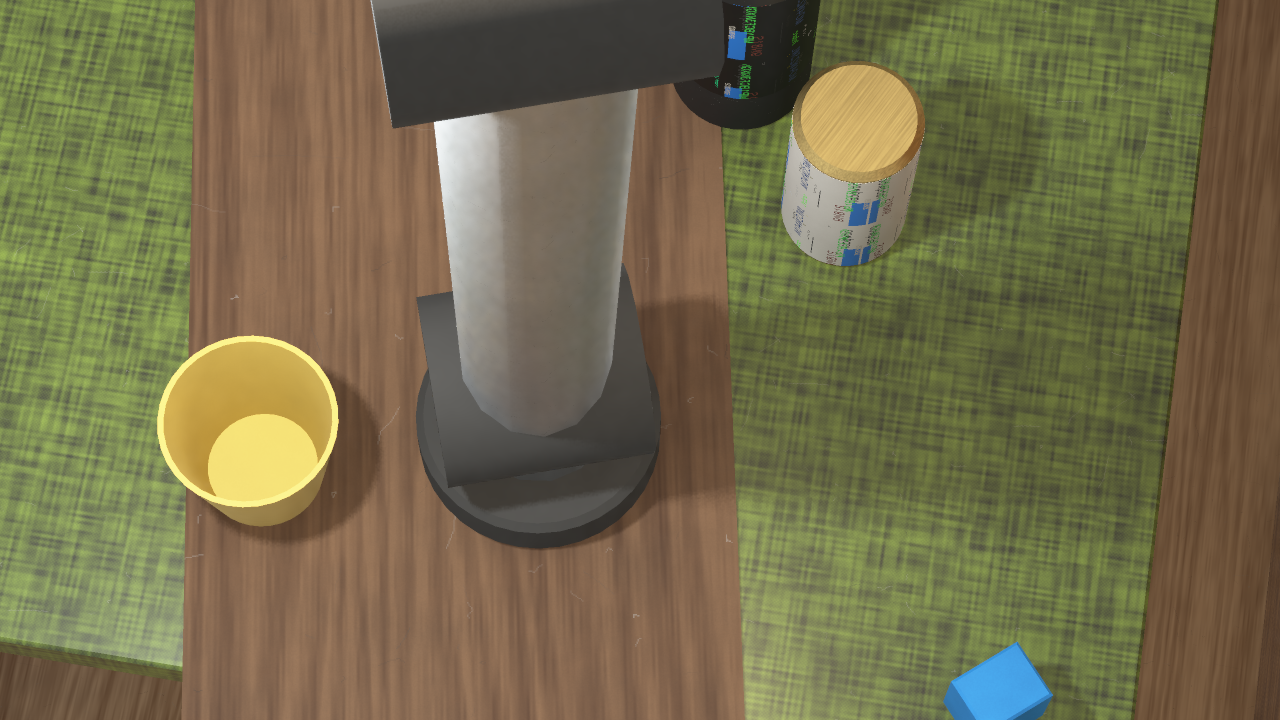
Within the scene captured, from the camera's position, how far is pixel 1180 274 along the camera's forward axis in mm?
1726

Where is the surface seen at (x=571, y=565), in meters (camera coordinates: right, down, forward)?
(-0.035, 0.105, 1.668)

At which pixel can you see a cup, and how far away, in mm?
(250, 428), 1687 mm

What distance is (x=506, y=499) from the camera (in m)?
1.643

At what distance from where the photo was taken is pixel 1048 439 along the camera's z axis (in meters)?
1.695

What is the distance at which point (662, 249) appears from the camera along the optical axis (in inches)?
67.97

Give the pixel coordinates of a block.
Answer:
(999, 689)

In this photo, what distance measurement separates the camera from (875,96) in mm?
1626

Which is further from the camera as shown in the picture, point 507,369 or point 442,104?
point 507,369

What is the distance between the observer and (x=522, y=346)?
1.383 meters

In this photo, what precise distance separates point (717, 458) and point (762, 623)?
3.54 inches

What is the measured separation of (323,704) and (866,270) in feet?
1.195

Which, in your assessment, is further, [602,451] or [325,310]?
[325,310]

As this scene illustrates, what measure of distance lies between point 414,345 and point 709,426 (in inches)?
6.29

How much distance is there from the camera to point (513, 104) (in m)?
1.004

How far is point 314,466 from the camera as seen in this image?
1.680m

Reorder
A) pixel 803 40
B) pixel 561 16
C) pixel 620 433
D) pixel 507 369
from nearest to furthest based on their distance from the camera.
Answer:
pixel 561 16 → pixel 507 369 → pixel 620 433 → pixel 803 40

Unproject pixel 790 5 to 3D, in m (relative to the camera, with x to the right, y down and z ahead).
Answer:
(0.074, -0.175, 1.619)

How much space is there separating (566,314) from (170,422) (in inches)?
13.93
